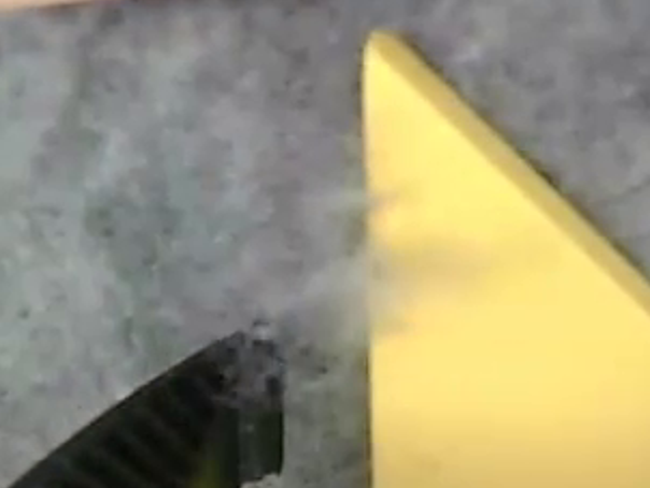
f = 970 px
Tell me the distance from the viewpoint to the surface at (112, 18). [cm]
roughly 10.2 cm

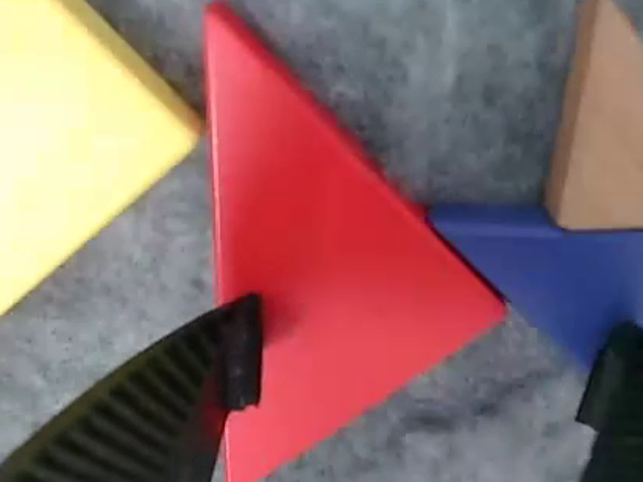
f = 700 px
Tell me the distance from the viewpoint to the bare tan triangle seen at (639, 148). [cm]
roughly 10.3 cm

